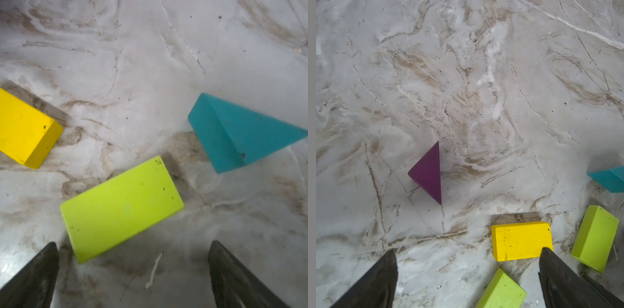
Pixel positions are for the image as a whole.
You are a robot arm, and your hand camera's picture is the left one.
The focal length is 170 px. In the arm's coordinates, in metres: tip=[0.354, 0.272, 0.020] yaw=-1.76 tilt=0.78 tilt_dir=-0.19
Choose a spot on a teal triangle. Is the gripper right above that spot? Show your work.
Teal triangle: pixel (235, 133)
Spot straight below the gripper: (135, 250)
Offset right in the picture ≈ 0.050 m
Offset up in the picture ≈ 0.053 m
Picture right, in the arm's axes = (cos(yaw), sin(yaw)) = (cos(-1.76), sin(-1.76)) = (-0.188, -0.982)
Picture up, in the arm's axes = (-sin(yaw), cos(yaw)) = (0.982, -0.188)
Move = offset right * picture right + offset up * picture up = 0.050 * (-0.188, -0.982) + 0.053 * (0.982, -0.188) = (0.043, -0.059) m
Target = tip + move = (0.354, 0.272) + (0.043, -0.059) = (0.397, 0.213) m
Length of the move = sqrt(0.043^2 + (-0.059)^2) = 0.073 m
Lined up (within 0.02 m)? 0.073 >= 0.02, so no
